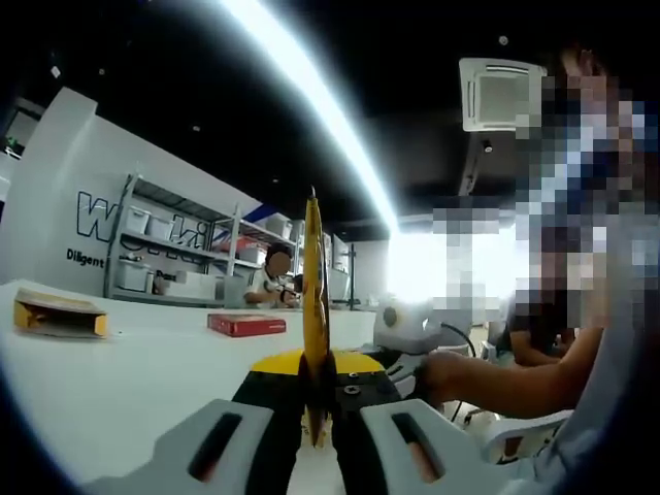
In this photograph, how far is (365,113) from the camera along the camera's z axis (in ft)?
6.747

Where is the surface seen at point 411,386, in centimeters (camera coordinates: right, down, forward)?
(8.3, 12.7, 16.0)

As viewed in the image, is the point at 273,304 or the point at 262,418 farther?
the point at 273,304

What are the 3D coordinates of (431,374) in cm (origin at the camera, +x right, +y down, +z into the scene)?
(11.6, 13.4, 18.3)

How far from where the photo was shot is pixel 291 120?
6.968ft

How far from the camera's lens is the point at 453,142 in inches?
88.33

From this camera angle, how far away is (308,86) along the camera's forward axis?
147.5cm

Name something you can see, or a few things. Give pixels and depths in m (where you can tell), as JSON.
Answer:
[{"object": "yellow pouch", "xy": [312, 299], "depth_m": 0.105}, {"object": "white desk", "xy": [124, 371]}]

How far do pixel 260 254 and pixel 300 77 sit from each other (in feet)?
8.126

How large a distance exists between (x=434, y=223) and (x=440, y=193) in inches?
49.17

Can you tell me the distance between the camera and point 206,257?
2.526m

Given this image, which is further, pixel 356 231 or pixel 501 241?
pixel 356 231

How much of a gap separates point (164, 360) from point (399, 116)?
2.682 m

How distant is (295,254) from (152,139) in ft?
10.012

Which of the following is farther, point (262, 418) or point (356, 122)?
point (356, 122)

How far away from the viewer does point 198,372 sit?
26.4 centimetres

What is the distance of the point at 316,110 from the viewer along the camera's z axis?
1998 millimetres

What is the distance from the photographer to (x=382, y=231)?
5300 mm
